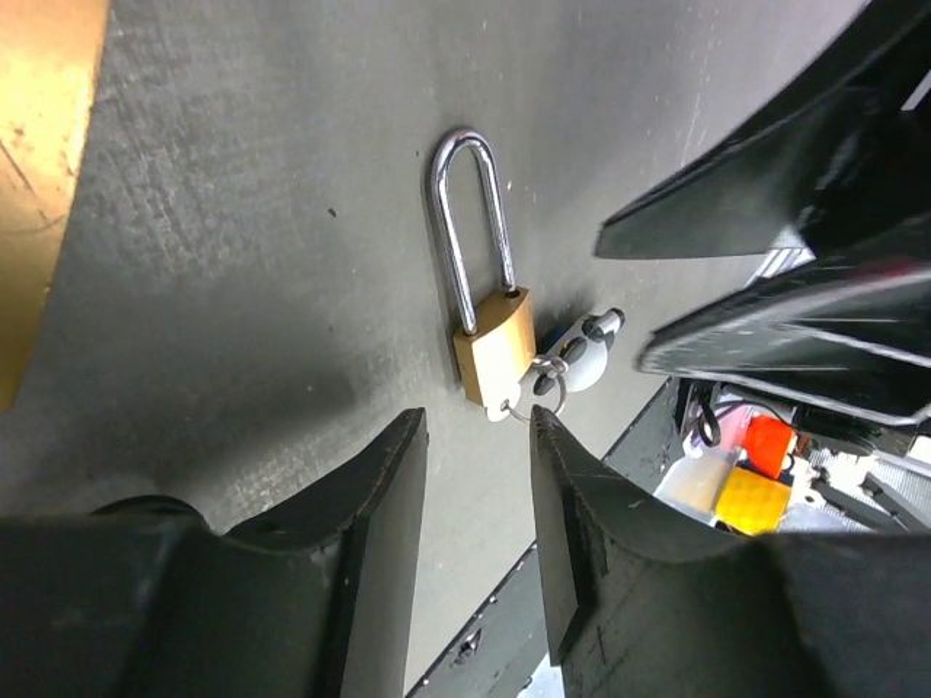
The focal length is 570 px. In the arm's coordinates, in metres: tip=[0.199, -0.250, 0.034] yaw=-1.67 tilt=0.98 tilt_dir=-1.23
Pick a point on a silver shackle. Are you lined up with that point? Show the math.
Silver shackle: at (460, 138)
Going straight down, the gripper lands at: (409, 393)
Error right in the image ≈ 0.019 m
Error up in the image ≈ 0.067 m
Image right, in the arm's axes = (cos(yaw), sin(yaw)) = (cos(-1.67), sin(-1.67)) = (-0.099, -0.995)
Image up, in the arm's axes = (-sin(yaw), cos(yaw)) = (0.995, -0.099)
Move = error right · image right + error up · image up = 0.019 · (-0.099, -0.995) + 0.067 · (0.995, -0.099) = (0.065, -0.026) m
Goal = tip + move = (0.199, -0.250) + (0.065, -0.026) = (0.264, -0.276) m
Length of the move = √(0.065² + (-0.026)²) = 0.070 m
Lined up (within 0.02 m)? 0.070 ≥ 0.02, so no
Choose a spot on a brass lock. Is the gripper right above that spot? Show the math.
Brass lock: at (492, 342)
Going straight down, the gripper lands at: (409, 393)
Error right in the image ≈ 0.023 m
Error up in the image ≈ 0.010 m
Image right, in the arm's axes = (cos(yaw), sin(yaw)) = (cos(-1.67), sin(-1.67)) = (-0.099, -0.995)
Image up, in the arm's axes = (-sin(yaw), cos(yaw)) = (0.995, -0.099)
Move = error right · image right + error up · image up = 0.023 · (-0.099, -0.995) + 0.010 · (0.995, -0.099) = (0.008, -0.024) m
Goal = tip + move = (0.199, -0.250) + (0.008, -0.024) = (0.207, -0.274) m
Length of the move = √(0.008² + (-0.024)²) = 0.025 m
Lined up (within 0.02 m)? 0.025 ≥ 0.02, so no
